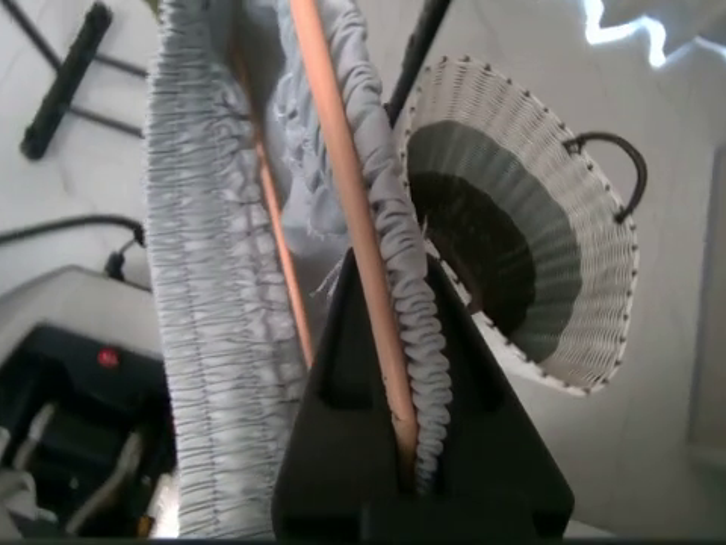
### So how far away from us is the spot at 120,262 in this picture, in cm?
About 105.4 centimetres

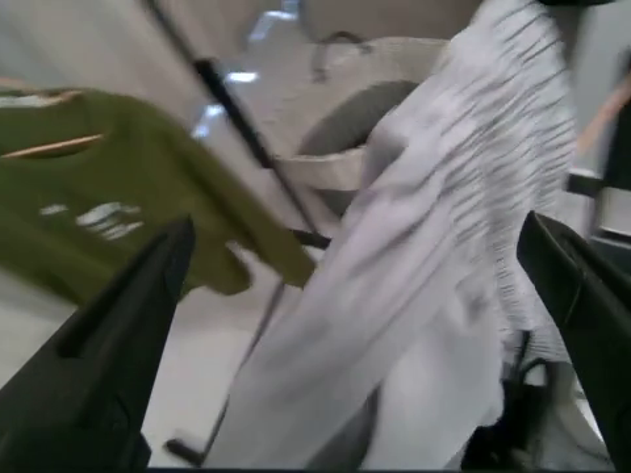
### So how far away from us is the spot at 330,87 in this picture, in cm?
About 112.9 centimetres

